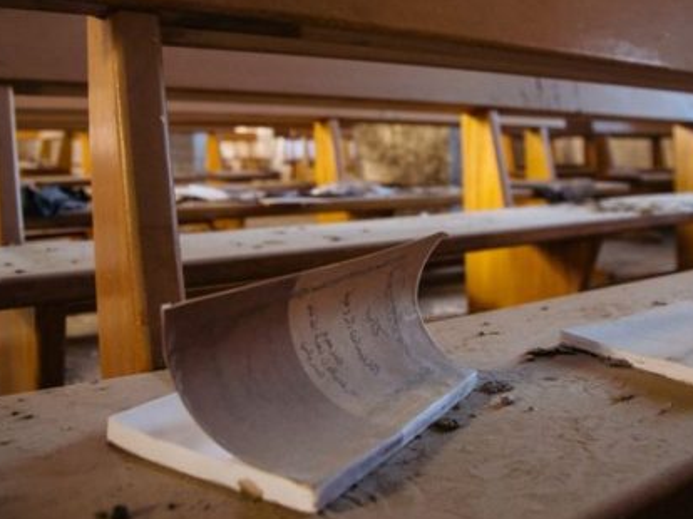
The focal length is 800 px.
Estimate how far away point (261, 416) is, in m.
0.442
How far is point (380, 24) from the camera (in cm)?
70.6
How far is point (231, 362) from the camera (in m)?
0.446
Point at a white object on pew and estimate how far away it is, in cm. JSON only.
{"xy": [298, 379], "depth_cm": 47.6}
